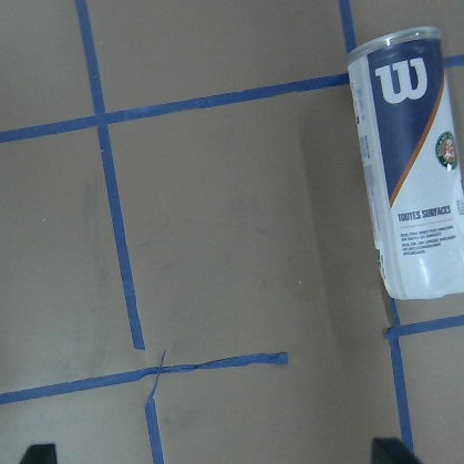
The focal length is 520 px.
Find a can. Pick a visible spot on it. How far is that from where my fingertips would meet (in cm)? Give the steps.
Where the fingertips would meet: at (210, 451), depth ≈ 16.0 cm
Can: at (409, 166), depth ≈ 41.4 cm
Ahead = object depth − fingertip depth = 41.4 − 16.0 = 25.4 cm
Right of the fingertips ≈ 17.8 cm
Down from the fingertips ≈ -13.7 cm
Straight-line distance = √(ahead² + right² + down²) = √(25.4² + 17.8² + (-13.7)²) = 33.9 cm
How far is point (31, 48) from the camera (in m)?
0.47
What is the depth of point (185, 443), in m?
0.49
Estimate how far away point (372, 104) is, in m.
0.42
